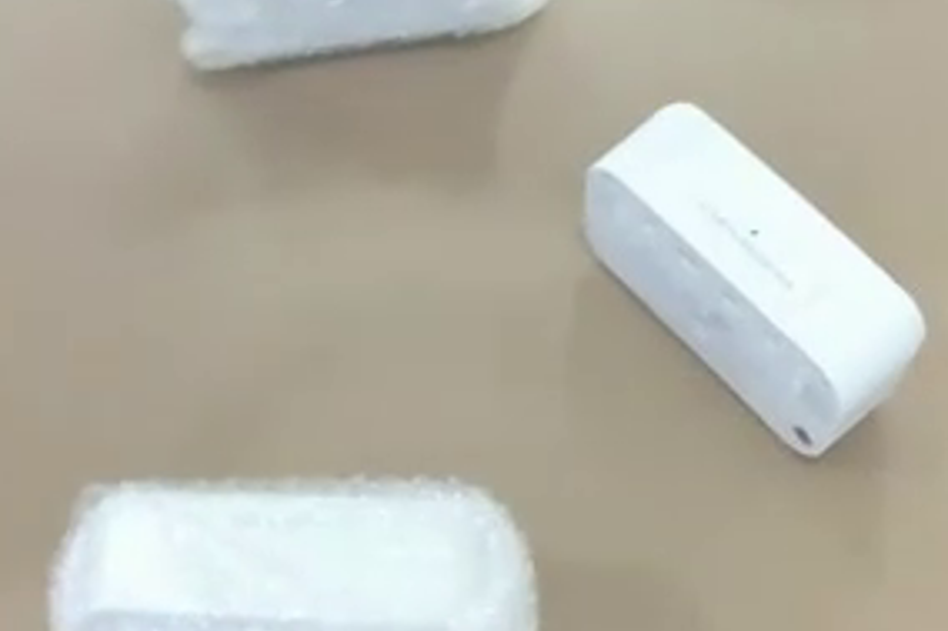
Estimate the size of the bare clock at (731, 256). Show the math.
Actual size: about 13.5 cm
Endpoints: (617, 144), (879, 401)
Size in the image = sqrt((879 - 617)^2 + (401 - 144)^2) = 367 px
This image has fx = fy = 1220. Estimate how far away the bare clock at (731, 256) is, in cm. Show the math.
Depth = focal length * actual size / size in the image = 1220 * 13.5 / 367 = 44.9 cm
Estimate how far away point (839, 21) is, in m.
0.55
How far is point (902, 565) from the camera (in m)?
0.44
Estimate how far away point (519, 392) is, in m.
0.48
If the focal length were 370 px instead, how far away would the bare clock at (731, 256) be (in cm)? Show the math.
Depth = focal length * actual size / size in the image = 370 * 13.5 / 367 = 13.6 cm
